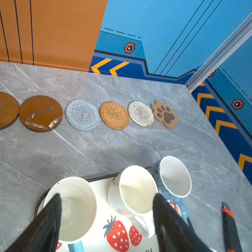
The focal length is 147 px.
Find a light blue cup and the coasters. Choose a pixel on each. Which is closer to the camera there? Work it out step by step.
Light blue cup: at (76, 208), depth ≈ 30.0 cm
Coasters: at (114, 115), depth ≈ 49.3 cm
Compare the depths: 30.0 < 49.3
Answer: light blue cup
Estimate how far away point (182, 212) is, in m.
0.296
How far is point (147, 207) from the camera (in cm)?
27.3
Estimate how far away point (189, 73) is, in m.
0.777
